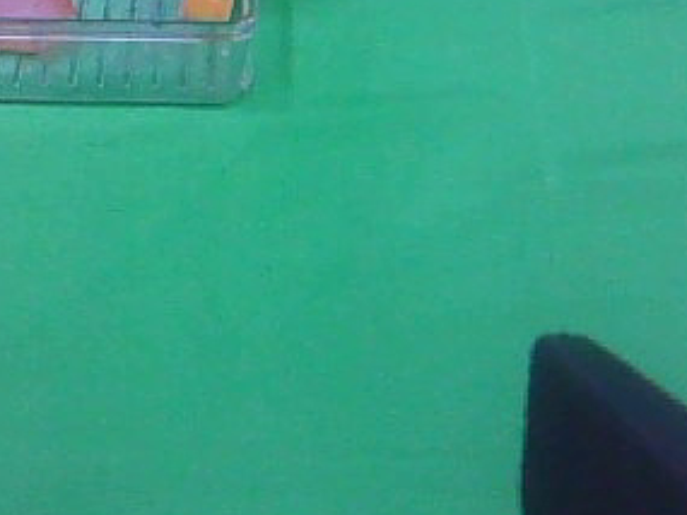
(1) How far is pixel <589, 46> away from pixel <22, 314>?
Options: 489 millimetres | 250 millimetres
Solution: 250 millimetres
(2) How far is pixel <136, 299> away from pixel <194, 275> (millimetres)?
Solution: 22 millimetres
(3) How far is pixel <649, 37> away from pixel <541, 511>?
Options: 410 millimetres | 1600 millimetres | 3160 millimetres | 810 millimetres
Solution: 410 millimetres
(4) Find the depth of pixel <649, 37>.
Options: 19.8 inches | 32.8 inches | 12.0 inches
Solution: 19.8 inches
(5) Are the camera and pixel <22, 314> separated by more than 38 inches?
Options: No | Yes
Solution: No
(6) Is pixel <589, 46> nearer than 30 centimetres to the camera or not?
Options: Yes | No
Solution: No
